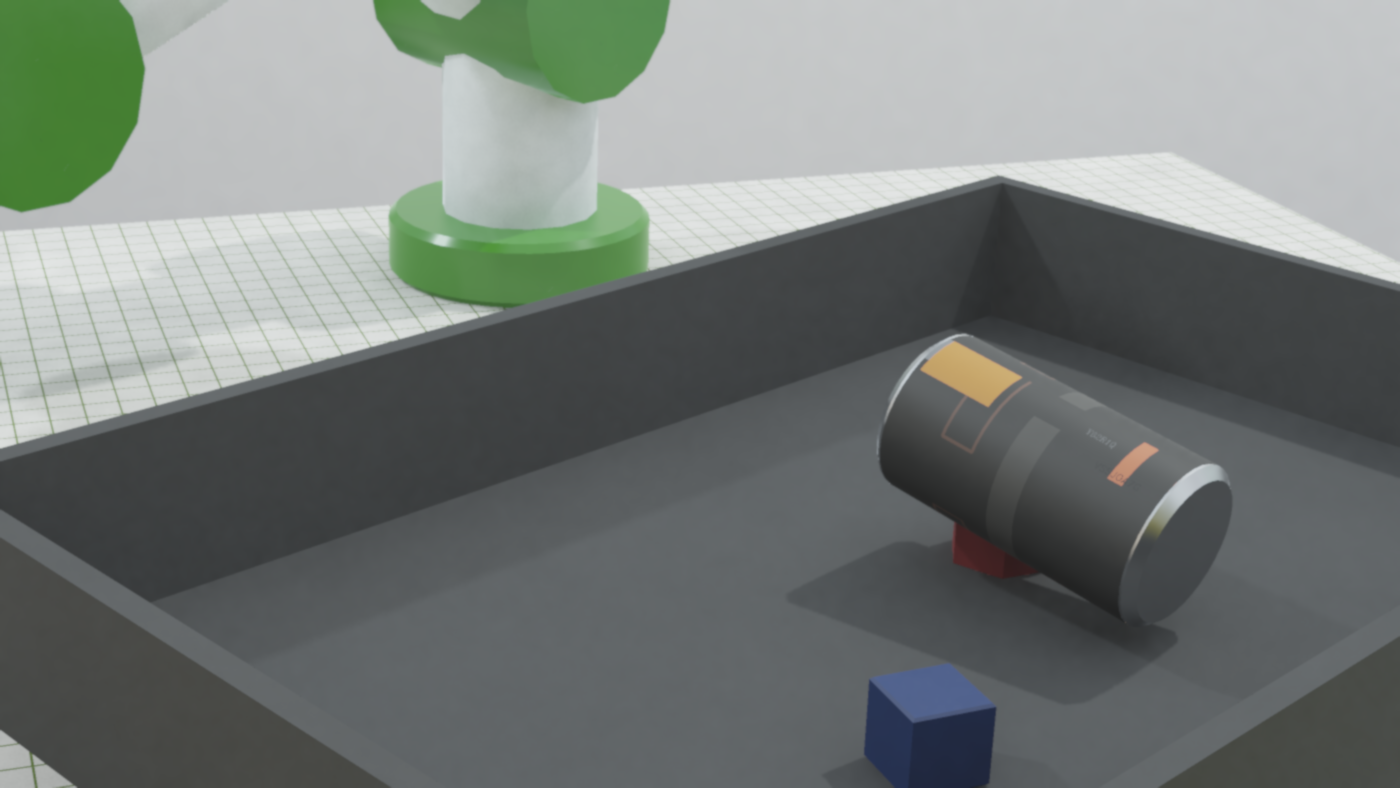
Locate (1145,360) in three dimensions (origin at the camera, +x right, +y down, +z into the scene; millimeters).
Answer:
(221, -17, 1091)

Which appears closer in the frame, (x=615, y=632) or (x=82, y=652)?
(x=82, y=652)

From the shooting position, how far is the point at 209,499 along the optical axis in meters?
0.82

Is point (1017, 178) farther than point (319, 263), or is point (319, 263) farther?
point (1017, 178)

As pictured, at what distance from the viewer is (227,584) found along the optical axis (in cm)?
83.3

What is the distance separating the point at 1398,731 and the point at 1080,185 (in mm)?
757

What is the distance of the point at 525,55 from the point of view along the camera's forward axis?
1095mm

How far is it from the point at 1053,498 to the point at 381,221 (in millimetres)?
598

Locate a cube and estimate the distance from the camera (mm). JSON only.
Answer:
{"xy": [929, 729], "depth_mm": 698}

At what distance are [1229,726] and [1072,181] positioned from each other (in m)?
0.84

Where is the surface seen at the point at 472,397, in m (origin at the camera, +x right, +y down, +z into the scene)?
(-0.093, 0.001, 0.904)

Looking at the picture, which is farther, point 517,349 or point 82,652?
point 517,349

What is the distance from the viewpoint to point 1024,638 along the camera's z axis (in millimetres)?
814

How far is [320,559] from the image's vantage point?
855 mm

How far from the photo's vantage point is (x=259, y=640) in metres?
0.79

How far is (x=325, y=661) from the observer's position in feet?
2.56

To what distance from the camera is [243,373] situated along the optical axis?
1047mm

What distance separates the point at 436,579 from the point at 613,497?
10.5 centimetres
